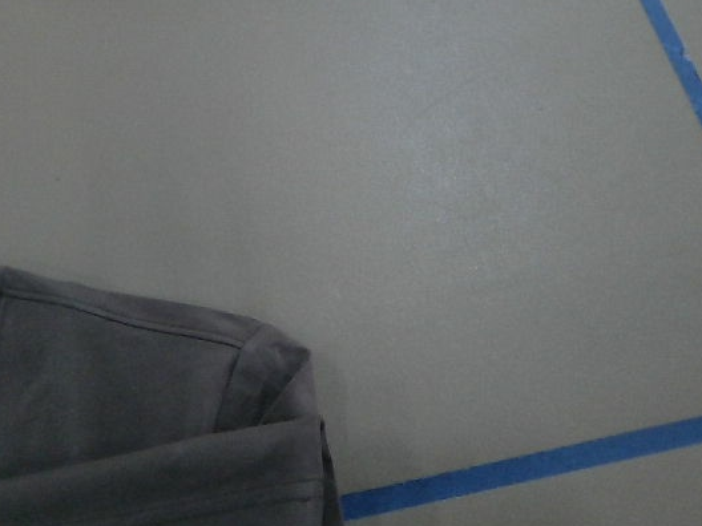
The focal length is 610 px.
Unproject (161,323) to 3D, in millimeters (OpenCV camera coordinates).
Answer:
(-88, 28, 286)

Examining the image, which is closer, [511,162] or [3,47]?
[511,162]

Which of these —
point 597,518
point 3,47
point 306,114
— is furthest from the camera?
point 3,47

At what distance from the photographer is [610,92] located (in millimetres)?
309

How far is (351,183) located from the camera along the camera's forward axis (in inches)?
11.98

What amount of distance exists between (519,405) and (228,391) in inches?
4.91

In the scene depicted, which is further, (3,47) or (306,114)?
(3,47)

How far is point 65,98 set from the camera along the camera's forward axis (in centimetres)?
34.2

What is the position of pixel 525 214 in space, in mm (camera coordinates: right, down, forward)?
(82, -23, 289)

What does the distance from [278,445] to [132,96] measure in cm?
20.7

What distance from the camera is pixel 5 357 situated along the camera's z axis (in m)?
0.287

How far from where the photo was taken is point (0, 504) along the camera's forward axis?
26.1 centimetres

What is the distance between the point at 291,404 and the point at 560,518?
0.383ft

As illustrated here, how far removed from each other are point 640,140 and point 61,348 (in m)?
0.292

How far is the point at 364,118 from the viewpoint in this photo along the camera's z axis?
31.8 centimetres

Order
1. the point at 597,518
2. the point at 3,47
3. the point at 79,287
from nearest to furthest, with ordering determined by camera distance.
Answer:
the point at 597,518 → the point at 79,287 → the point at 3,47

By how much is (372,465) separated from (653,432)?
0.114 m

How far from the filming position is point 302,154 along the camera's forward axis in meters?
0.313

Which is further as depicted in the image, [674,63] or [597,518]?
[674,63]

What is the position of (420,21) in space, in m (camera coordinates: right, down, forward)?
(0.038, -0.133, 0.338)

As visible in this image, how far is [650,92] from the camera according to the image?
307 mm

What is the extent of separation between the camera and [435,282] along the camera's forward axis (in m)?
0.280

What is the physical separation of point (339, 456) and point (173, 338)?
0.306 feet
